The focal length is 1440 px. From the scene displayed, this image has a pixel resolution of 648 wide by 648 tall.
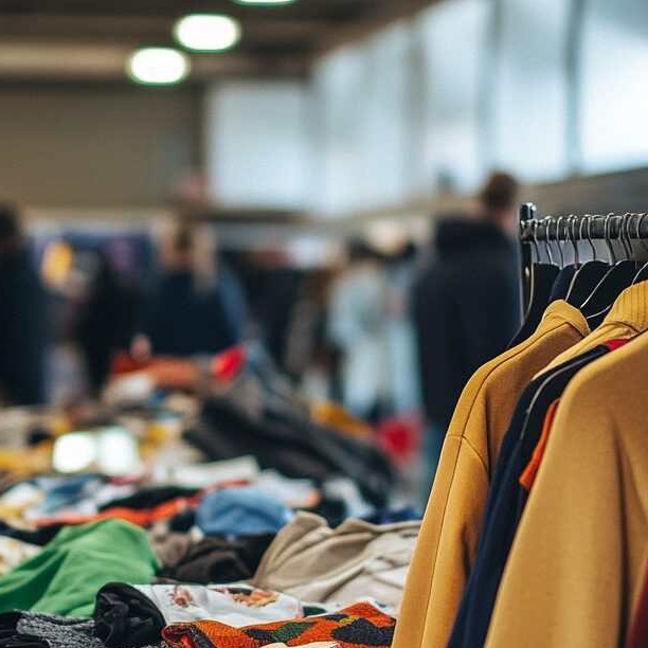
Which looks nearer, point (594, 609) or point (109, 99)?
point (594, 609)

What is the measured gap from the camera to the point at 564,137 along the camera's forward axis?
824 centimetres

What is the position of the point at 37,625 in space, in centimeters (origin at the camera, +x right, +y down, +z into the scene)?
(-43, 45, 212)

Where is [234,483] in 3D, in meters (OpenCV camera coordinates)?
(-0.21, 0.38, 3.38)

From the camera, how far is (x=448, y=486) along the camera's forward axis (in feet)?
6.22

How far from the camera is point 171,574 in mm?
2578

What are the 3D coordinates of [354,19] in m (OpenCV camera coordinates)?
(0.24, -2.45, 11.70)

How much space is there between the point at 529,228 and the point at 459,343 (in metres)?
3.61

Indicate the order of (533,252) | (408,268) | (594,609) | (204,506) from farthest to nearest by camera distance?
(408,268) > (204,506) > (533,252) > (594,609)

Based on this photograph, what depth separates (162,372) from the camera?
252 inches

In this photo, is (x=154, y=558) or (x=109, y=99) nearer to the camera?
(x=154, y=558)

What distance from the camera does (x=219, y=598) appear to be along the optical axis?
7.55 feet

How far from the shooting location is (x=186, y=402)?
19.0 ft

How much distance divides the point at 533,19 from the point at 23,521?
6.30 meters

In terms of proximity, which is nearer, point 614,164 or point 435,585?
point 435,585

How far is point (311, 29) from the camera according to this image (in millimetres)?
12009

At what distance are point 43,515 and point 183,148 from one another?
10.2m

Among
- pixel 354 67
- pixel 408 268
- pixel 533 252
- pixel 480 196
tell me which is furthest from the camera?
pixel 354 67

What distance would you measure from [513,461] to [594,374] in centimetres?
16

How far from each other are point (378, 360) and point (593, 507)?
9265 millimetres

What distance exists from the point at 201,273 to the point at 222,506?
4489 millimetres

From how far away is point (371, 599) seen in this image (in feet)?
7.64

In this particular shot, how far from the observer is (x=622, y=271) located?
2.00 meters
